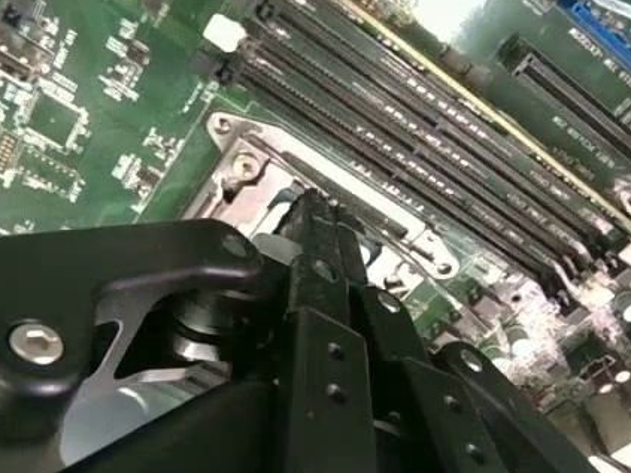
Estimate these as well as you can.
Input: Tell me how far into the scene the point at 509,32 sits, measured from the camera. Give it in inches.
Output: 6.8
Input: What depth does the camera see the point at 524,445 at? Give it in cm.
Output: 10.1
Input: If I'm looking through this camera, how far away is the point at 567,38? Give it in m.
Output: 0.175
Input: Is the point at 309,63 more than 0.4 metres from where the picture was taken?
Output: No
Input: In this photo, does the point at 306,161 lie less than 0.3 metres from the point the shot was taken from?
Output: Yes
